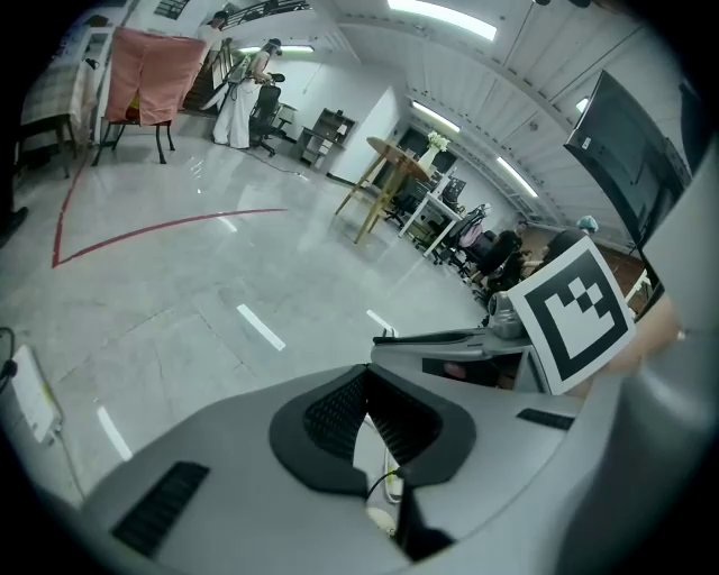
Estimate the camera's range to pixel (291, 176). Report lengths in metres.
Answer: 1.80 m
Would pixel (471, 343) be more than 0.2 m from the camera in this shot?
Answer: no
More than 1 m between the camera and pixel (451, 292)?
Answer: yes
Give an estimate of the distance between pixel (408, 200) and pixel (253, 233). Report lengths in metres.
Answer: 2.73 m
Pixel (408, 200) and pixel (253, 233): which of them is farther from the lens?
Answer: pixel (408, 200)
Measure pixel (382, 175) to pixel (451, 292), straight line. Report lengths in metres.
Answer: 4.70 m
